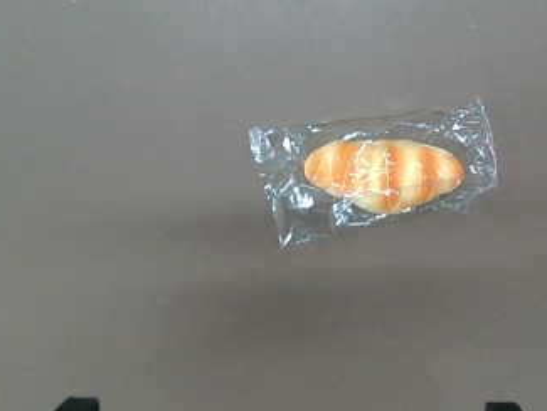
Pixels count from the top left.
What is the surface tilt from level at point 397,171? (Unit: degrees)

7

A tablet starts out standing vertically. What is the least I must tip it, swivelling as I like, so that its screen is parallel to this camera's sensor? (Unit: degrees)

78

